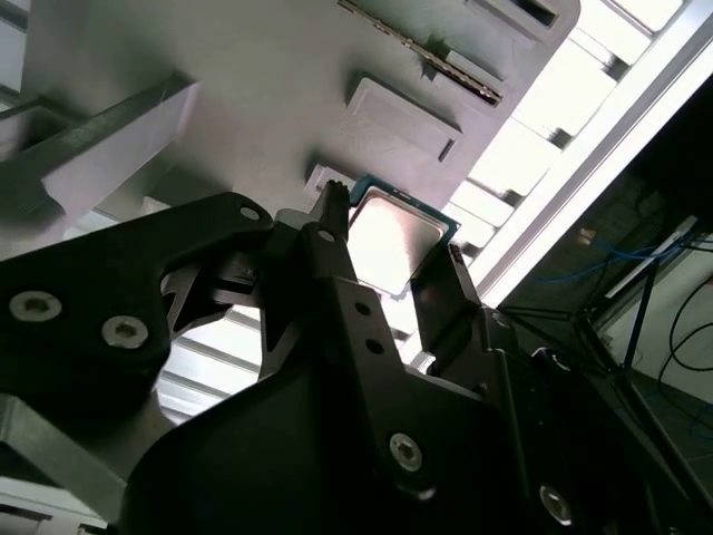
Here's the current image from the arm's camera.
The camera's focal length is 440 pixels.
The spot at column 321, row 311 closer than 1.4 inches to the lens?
No
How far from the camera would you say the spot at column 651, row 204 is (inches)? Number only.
45.7
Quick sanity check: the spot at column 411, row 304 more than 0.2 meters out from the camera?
Yes
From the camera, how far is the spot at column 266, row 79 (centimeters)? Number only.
21.0
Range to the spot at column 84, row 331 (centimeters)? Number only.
6.3
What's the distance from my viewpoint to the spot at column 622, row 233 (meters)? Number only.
1.217
